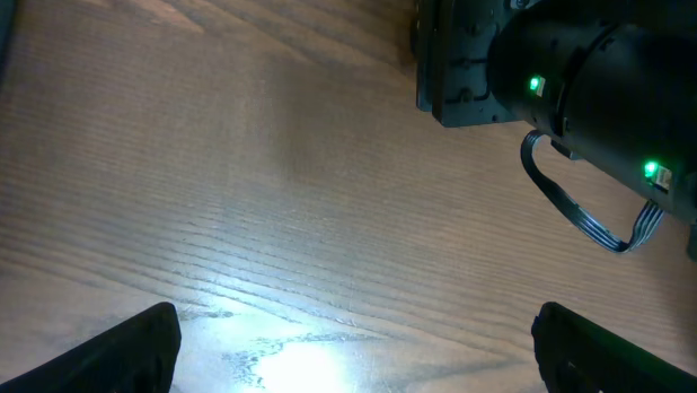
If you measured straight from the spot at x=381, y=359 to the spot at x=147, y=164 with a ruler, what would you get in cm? 21.7
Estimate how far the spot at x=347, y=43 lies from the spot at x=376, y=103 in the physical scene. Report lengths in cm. 4.7
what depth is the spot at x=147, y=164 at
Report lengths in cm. 24.7
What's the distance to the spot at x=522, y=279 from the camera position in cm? 28.3
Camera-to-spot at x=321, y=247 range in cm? 26.4
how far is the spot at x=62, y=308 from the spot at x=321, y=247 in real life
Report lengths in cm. 17.7
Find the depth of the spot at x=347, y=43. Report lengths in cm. 26.0
